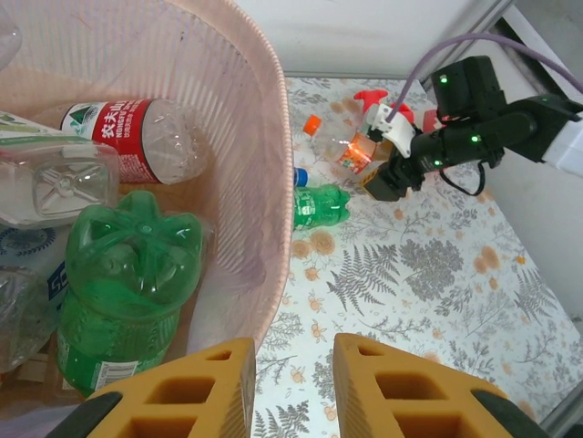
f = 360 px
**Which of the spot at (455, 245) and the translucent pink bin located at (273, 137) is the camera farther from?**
The spot at (455, 245) is further.

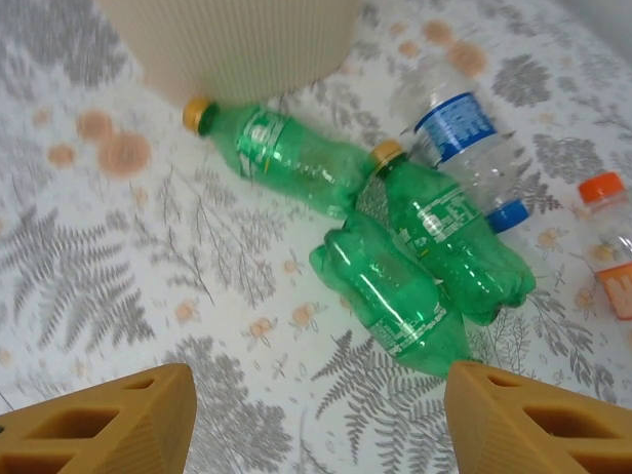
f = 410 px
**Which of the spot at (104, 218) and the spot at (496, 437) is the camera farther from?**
The spot at (104, 218) is further.

